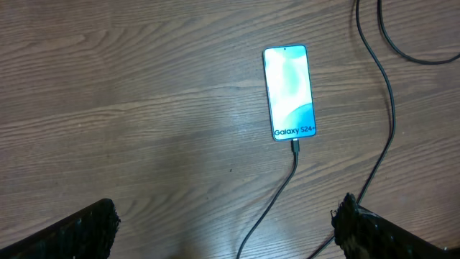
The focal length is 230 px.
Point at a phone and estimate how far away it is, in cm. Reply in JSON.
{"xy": [284, 57], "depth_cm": 39.6}
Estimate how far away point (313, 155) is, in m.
0.408
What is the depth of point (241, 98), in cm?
39.9
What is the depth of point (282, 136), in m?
0.398
